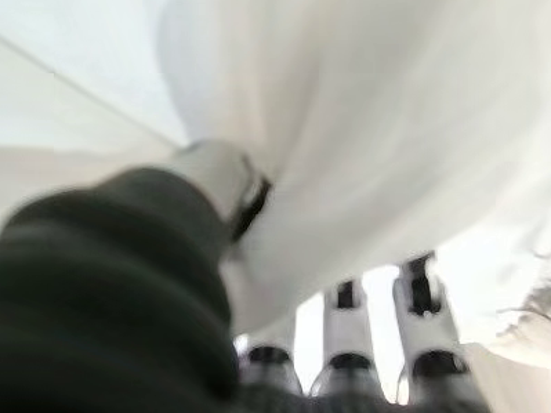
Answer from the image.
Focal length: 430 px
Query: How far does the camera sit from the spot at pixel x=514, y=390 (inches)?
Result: 95.4 inches.
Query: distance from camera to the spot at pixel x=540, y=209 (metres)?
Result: The spot at pixel x=540, y=209 sits about 0.539 metres away.
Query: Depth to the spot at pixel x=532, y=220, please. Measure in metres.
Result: About 0.566 metres.
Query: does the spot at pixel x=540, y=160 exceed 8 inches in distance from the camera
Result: Yes.
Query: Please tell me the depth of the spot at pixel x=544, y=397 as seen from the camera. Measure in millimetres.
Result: It's about 2305 millimetres away.
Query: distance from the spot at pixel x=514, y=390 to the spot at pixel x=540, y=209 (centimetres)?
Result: The distance is about 236.5 centimetres.
